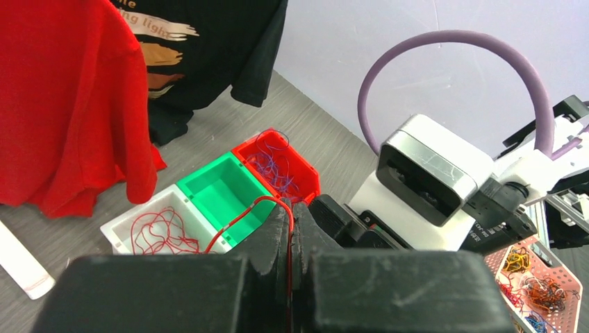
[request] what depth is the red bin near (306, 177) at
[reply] 24.6 in
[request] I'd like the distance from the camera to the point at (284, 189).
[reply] 25.1 in
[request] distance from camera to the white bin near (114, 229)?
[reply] 16.3 in
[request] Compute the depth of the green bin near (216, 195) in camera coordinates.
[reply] 22.9 in
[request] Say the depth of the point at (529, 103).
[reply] 25.3 in
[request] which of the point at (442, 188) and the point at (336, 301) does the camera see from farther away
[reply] The point at (442, 188)
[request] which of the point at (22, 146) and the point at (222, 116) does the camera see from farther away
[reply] The point at (222, 116)
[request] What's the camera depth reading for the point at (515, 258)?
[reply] 30.6 in
